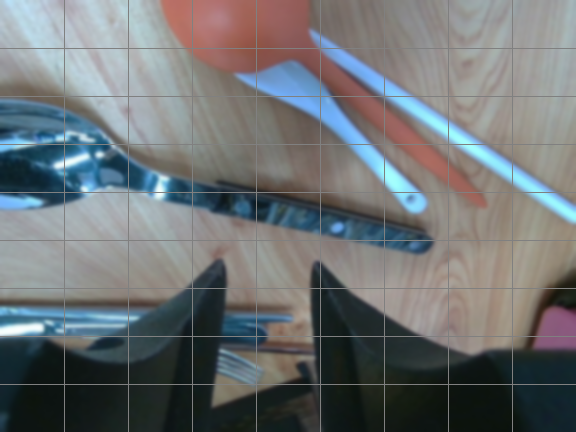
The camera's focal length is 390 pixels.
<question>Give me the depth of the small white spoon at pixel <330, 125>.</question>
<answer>Roughly 15.2 cm.</answer>
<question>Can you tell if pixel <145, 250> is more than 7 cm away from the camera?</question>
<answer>Yes.</answer>
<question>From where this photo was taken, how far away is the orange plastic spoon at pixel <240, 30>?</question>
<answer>Roughly 11.8 cm.</answer>
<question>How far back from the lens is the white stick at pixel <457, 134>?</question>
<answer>Roughly 16.8 cm.</answer>
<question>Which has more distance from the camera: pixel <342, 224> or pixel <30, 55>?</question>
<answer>Pixel <342, 224>.</answer>
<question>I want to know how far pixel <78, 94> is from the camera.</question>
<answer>Roughly 12.8 cm.</answer>
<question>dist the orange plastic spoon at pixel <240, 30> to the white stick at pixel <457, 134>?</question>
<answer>Roughly 10.2 cm.</answer>
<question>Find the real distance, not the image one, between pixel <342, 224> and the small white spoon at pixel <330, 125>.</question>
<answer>Roughly 4.7 cm.</answer>
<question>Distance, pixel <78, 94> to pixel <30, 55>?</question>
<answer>Roughly 1.7 cm.</answer>
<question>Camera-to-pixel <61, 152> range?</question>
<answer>Roughly 12.7 cm.</answer>
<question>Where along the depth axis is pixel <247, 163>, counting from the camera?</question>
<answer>Roughly 15.9 cm.</answer>
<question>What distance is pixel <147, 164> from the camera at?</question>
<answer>Roughly 14.9 cm.</answer>
